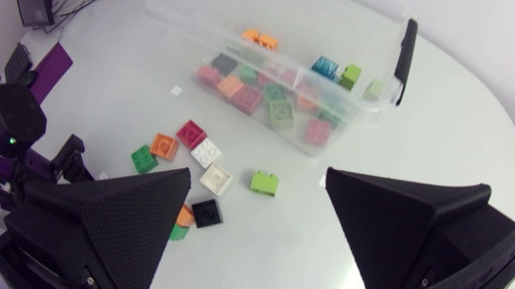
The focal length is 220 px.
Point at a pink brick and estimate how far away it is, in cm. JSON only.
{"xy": [246, 99], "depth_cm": 27.8}
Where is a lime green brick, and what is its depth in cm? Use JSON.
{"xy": [264, 183], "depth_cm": 25.7}
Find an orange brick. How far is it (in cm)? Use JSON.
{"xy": [164, 146], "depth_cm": 30.2}
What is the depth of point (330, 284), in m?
0.21
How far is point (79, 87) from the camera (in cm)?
38.8
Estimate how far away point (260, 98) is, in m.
0.25
